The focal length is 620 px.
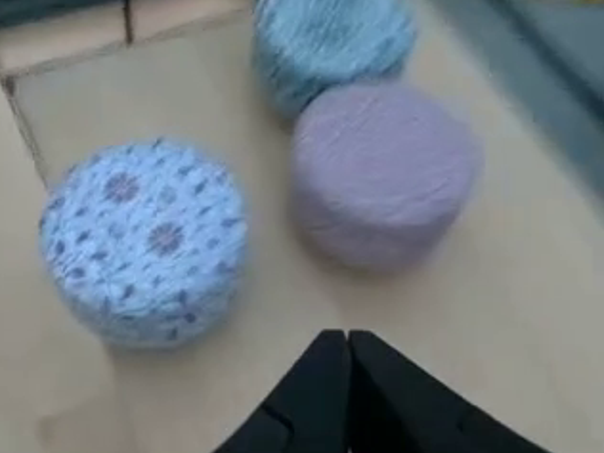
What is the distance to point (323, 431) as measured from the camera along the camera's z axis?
6.9cm

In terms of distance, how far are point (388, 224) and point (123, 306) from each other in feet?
0.273

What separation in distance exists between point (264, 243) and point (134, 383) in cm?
6.8

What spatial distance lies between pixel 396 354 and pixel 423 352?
0.409 ft

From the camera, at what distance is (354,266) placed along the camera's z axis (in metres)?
0.222

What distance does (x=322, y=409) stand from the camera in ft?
0.242

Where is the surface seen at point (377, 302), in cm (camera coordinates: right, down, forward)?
(2.6, 2.7, 22.1)

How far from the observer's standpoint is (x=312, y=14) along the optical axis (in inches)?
9.43

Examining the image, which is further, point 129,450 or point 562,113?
point 562,113

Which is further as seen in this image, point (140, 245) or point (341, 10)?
point (341, 10)

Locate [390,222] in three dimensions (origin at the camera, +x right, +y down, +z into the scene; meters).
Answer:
(0.027, -0.001, 0.194)

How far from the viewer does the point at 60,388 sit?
0.337 meters

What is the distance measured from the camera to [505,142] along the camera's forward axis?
267 mm

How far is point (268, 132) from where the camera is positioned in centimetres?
25.7

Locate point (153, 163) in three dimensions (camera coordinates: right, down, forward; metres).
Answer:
(-0.046, -0.020, 0.194)

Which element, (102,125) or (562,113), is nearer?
(102,125)

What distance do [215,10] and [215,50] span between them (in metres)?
0.252

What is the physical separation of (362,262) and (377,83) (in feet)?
0.211

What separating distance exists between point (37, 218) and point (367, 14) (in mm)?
257

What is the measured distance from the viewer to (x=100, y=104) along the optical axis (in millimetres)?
257

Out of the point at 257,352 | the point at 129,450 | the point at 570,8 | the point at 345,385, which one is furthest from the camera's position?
the point at 570,8

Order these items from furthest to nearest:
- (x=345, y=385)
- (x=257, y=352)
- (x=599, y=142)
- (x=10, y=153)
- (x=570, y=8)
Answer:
(x=570, y=8) > (x=599, y=142) > (x=10, y=153) > (x=257, y=352) > (x=345, y=385)

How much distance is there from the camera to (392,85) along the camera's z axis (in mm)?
223
